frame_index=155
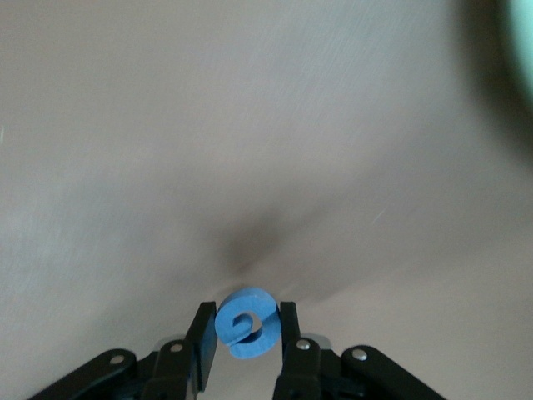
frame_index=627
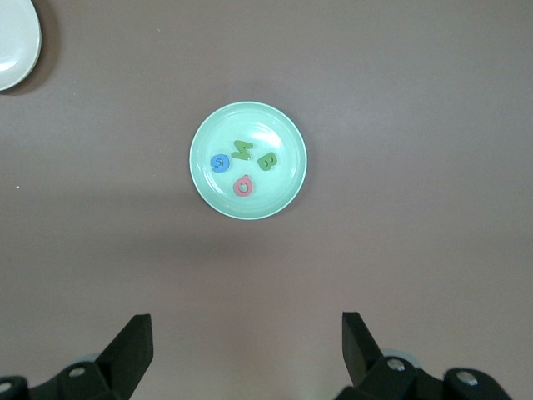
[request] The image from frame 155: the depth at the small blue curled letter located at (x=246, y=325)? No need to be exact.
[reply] 15 cm
